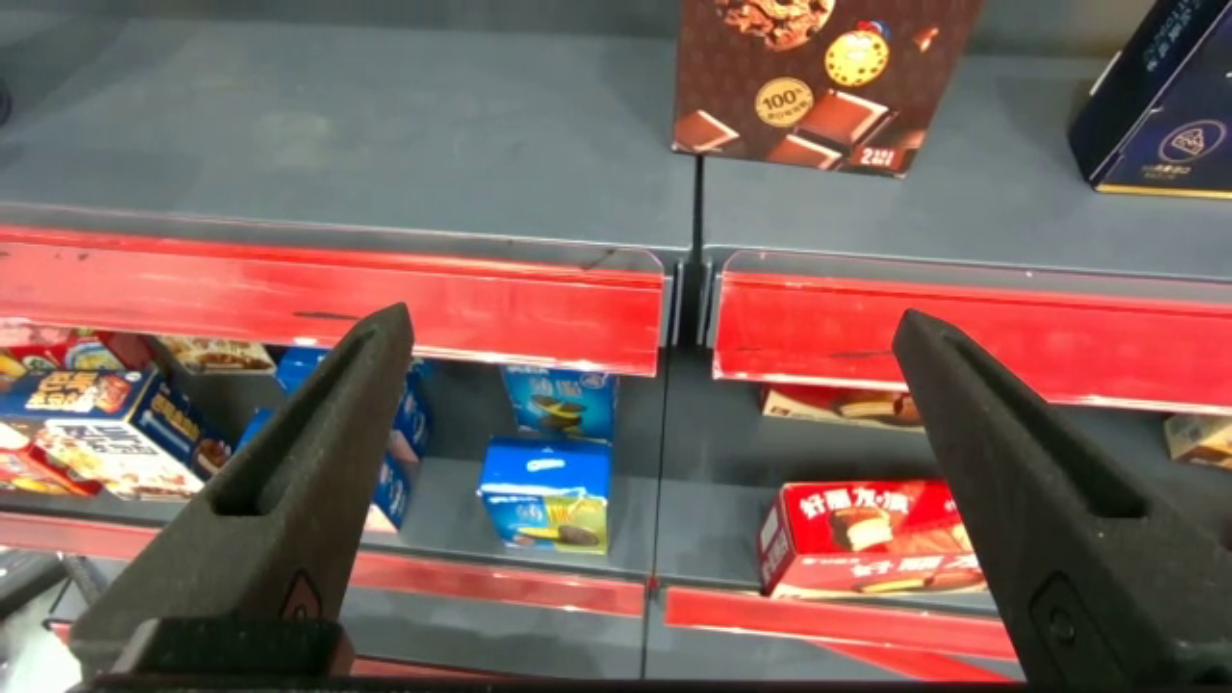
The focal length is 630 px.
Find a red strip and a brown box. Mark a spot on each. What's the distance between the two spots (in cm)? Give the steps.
Red strip: pixel (347, 299), depth ≈ 23.9 cm
Brown box: pixel (819, 77), depth ≈ 21.5 cm
Difference in the image plane ≈ 18.8 cm
Depth difference = 23.9 − 21.5 = 2.4 cm
Straight-line distance = √(difference in the image plane² + depth difference²) = √(18.8² + 2.4²) = 19.0 cm
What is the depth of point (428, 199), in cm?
24.2
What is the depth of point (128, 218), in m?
0.24
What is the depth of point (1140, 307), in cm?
20.8
